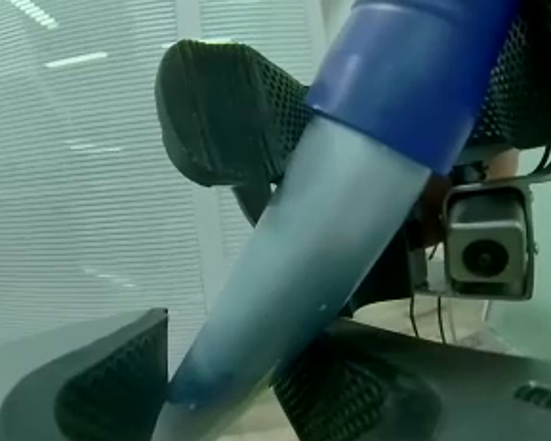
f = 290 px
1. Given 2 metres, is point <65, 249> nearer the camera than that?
Yes.
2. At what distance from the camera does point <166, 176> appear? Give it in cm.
94.0 centimetres.
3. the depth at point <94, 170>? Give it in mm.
882 millimetres.
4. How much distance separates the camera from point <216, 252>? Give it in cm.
104.4 centimetres.
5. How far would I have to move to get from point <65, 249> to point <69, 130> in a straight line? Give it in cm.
45.7 centimetres.
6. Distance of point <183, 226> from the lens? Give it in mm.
995 millimetres.
